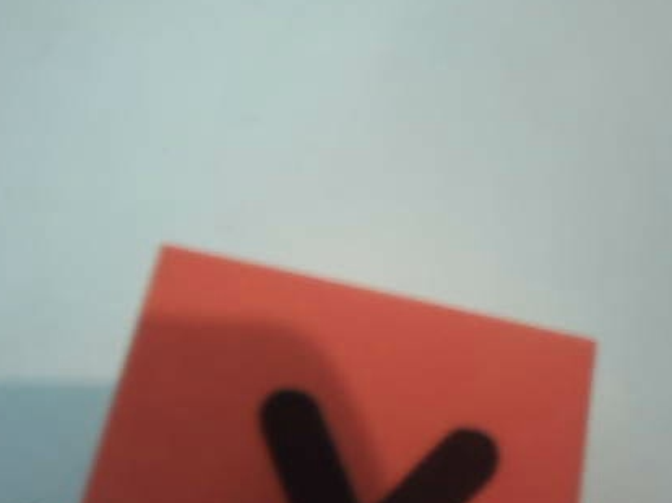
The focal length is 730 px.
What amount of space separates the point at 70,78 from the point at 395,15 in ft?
0.292

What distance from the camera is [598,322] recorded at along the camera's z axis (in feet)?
0.625

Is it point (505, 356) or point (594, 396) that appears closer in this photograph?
point (505, 356)

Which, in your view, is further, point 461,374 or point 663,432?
point 663,432

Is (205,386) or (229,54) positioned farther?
(229,54)

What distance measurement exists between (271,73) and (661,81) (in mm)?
112

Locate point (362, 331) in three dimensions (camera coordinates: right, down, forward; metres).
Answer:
(0.003, 0.009, 0.081)

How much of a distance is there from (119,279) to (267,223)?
38 mm

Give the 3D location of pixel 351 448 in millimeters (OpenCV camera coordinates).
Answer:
(2, 20, 77)

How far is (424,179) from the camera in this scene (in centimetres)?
19.6

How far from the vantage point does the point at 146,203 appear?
0.186 m

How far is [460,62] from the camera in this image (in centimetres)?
20.5

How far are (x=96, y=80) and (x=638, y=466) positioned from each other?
169 millimetres

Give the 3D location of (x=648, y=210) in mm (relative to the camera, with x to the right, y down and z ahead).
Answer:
(86, -11, 200)

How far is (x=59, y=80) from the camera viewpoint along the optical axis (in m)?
0.192

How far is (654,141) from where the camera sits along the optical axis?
0.674ft

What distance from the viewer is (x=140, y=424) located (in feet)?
0.249

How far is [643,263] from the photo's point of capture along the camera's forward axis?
0.196 m

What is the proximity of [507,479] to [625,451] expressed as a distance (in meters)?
0.120

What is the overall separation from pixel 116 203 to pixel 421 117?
3.27 inches

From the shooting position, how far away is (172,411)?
0.250 ft
